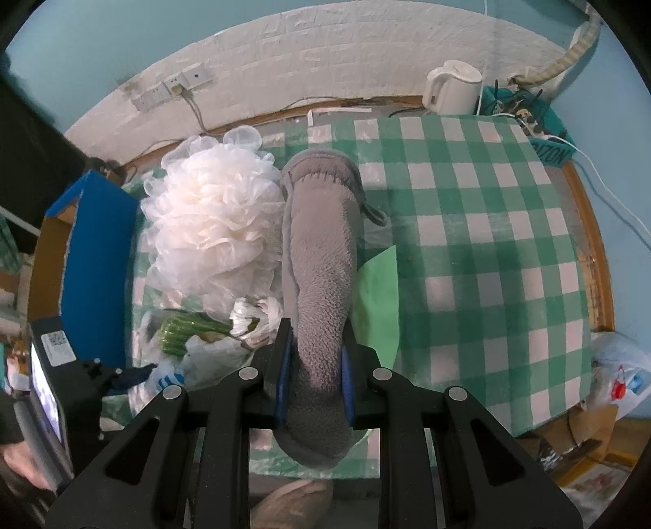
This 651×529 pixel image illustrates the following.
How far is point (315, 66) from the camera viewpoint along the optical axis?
0.623m

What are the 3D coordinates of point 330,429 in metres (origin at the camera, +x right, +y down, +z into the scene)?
(0.006, 0.069, 0.088)

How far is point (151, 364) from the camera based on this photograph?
0.204m

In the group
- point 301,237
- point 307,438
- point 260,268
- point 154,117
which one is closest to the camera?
point 307,438

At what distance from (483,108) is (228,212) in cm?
88.9

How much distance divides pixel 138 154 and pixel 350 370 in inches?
51.37

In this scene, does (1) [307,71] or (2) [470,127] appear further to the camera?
(1) [307,71]

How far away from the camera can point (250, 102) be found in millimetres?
751

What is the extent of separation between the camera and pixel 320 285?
0.383 ft

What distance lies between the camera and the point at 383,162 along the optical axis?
0.909 feet

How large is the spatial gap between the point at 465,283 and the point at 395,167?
0.510 ft

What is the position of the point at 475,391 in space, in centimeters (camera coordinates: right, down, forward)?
(15.7, 12.5, 18.6)

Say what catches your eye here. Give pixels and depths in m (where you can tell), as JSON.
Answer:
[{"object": "blue box", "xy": [98, 252]}, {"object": "white kettle", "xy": [452, 88], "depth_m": 0.502}, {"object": "teal basket", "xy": [553, 151]}, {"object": "light green cloth", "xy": [379, 293], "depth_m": 0.235}, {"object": "grey plush slipper", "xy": [322, 252], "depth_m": 0.126}]

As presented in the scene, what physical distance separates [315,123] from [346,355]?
0.877 meters

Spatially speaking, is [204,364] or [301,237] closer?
[301,237]

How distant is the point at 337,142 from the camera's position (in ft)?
0.939

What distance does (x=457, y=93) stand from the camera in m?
0.510

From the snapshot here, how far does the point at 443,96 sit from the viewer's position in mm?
545
